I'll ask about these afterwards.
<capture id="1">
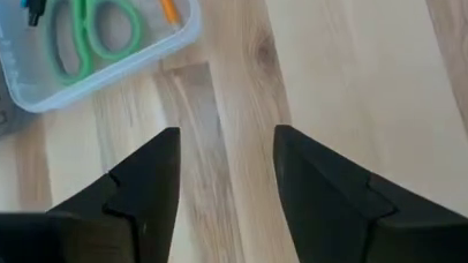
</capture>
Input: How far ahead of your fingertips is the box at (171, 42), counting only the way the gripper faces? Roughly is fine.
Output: approximately 114 millimeters
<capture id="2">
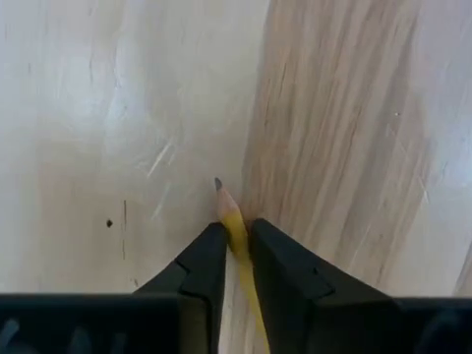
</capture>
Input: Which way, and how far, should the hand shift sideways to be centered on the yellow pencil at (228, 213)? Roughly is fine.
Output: 4 millimeters left
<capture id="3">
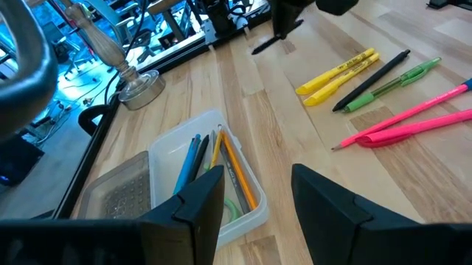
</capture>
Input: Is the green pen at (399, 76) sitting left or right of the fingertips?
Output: right
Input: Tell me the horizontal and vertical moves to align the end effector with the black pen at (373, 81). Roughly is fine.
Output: 177 millimeters right and 13 millimeters up
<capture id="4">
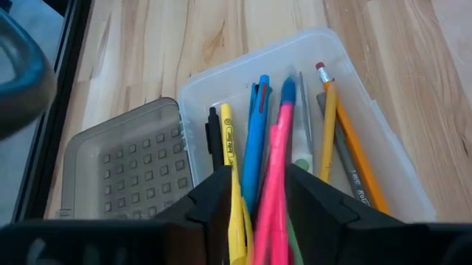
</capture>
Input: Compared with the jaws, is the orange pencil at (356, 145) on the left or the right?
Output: right
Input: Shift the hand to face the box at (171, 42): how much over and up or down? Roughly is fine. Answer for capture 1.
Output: 24 millimeters left and 2 millimeters up
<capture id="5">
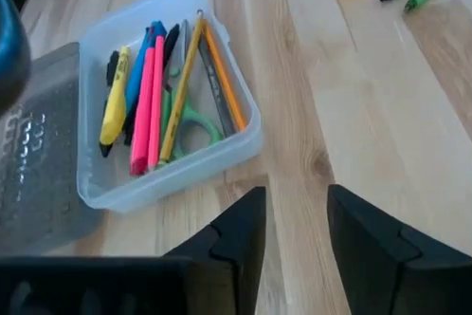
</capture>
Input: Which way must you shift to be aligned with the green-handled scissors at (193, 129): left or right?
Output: left
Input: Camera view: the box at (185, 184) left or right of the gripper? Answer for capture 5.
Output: left
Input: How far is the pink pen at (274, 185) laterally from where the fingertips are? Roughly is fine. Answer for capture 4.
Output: 15 millimeters right
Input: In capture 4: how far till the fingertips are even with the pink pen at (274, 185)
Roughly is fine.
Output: approximately 46 millimeters
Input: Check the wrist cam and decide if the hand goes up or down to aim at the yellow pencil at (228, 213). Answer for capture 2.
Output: up
